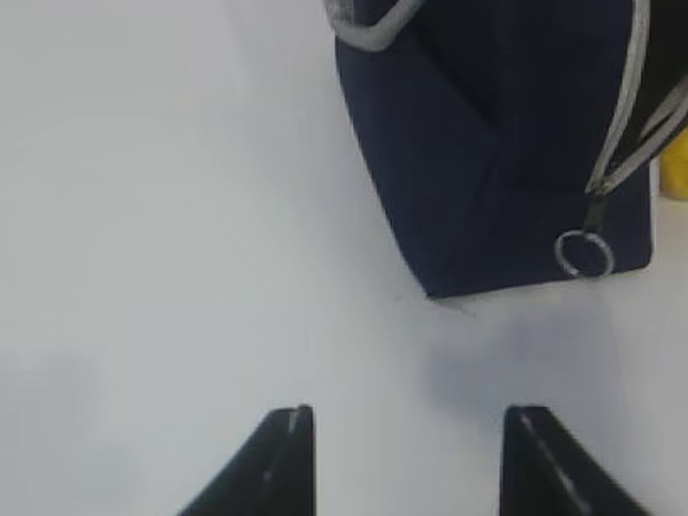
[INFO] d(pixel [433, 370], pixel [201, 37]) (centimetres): 29
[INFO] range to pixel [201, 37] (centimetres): 56
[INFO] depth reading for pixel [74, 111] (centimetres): 51
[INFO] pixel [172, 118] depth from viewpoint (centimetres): 51
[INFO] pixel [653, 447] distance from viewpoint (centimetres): 38
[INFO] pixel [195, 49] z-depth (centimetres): 55
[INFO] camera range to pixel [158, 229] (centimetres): 45
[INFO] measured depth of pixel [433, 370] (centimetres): 40
